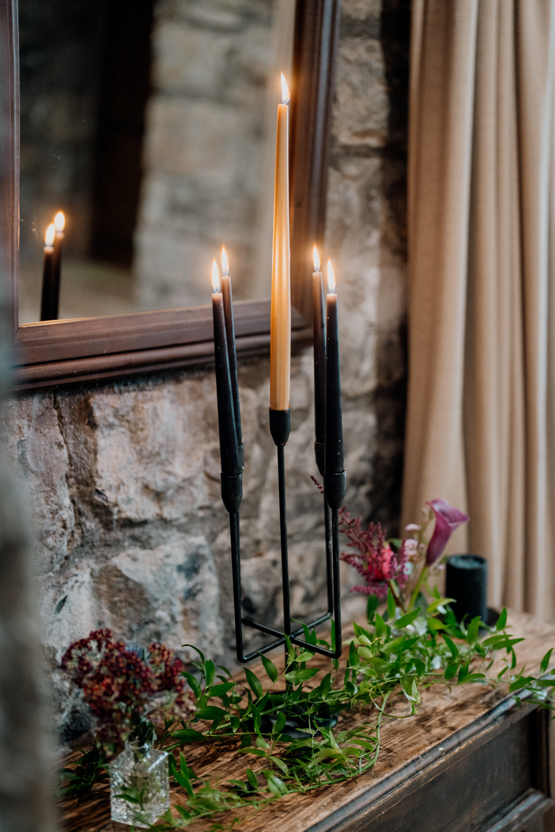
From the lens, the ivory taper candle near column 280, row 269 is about 0.928 m away.
